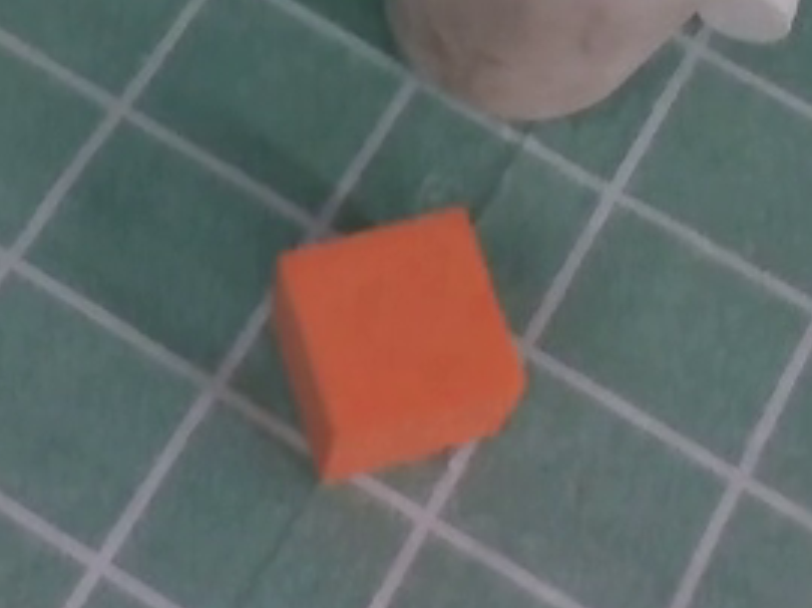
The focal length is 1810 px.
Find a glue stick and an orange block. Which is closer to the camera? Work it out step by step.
Glue stick: pixel (756, 10), depth ≈ 39.7 cm
Orange block: pixel (401, 359), depth ≈ 32.9 cm
Comparison: 32.9 < 39.7
Closer to the camera: orange block
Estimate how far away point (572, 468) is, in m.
0.363
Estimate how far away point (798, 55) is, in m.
0.409
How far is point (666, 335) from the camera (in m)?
0.377
